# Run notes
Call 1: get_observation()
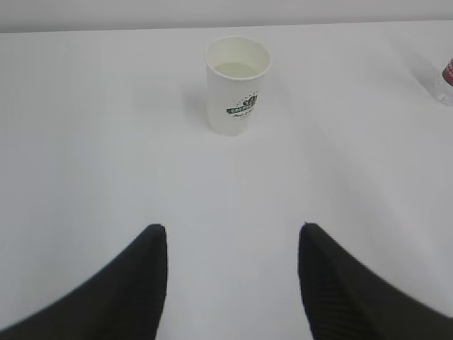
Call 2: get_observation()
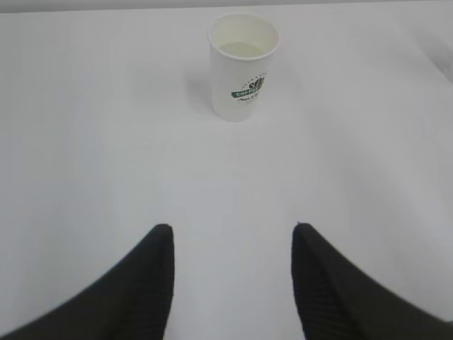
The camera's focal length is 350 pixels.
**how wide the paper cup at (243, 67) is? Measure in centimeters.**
7.4

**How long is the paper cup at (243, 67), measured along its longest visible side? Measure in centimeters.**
13.3

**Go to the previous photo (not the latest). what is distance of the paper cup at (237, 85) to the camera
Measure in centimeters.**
41.9

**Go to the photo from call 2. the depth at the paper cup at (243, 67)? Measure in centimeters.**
39.2

